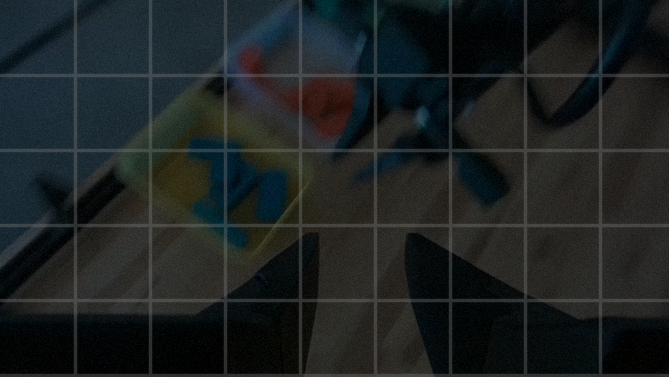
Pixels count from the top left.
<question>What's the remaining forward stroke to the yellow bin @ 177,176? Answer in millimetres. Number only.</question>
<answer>303</answer>
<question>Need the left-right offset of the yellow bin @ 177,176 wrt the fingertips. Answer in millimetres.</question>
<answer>left 210</answer>
